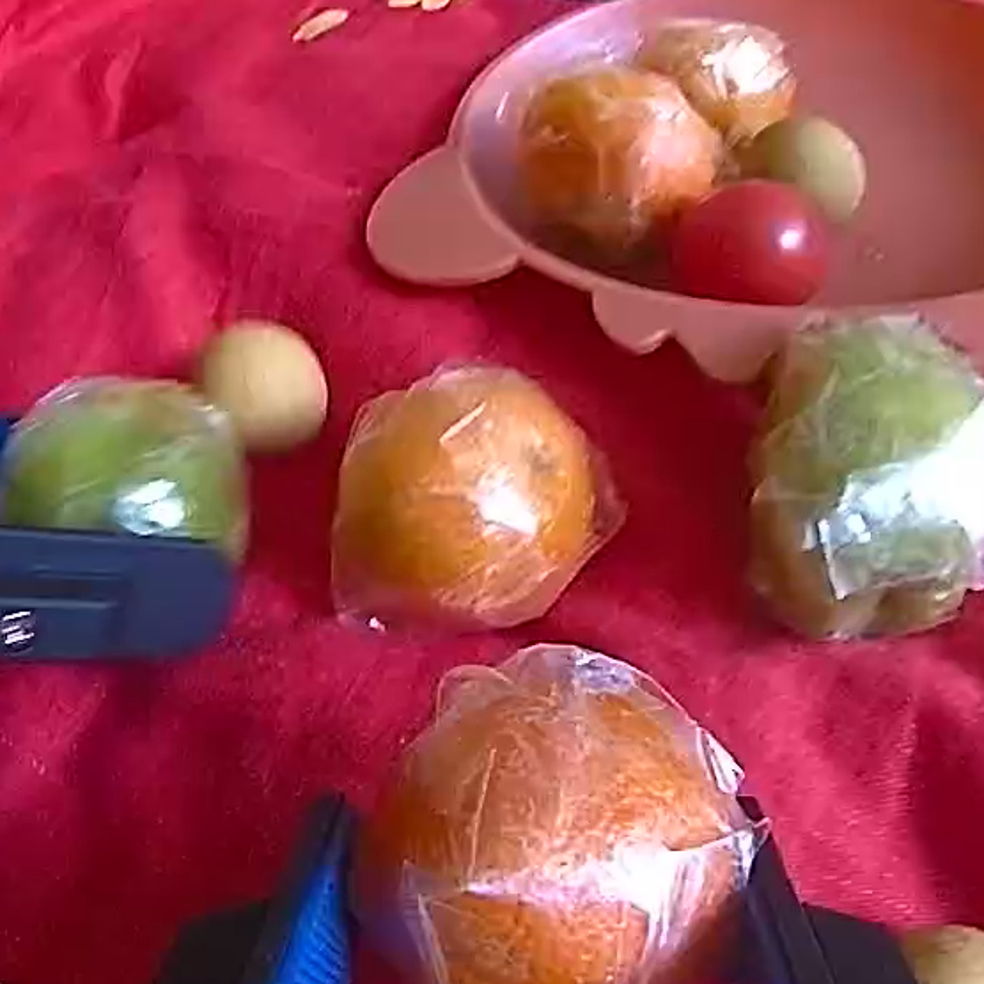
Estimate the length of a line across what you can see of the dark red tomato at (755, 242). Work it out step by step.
Physical span ≈ 3.0 cm
Endpoints: (671, 242), (827, 242)
Apparent span = 827 - 671 = 156 px
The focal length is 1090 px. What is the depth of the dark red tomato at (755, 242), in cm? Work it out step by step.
Depth = focal length × physical span / apparent span = 1090 × 3.0 / 156 = 21.0 cm
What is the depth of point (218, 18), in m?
0.32
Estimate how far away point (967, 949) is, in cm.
11.7
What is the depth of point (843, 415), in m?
0.15
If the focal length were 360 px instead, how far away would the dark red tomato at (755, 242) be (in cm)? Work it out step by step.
Depth = focal length × physical span / apparent span = 360 × 3.0 / 156 = 6.9 cm
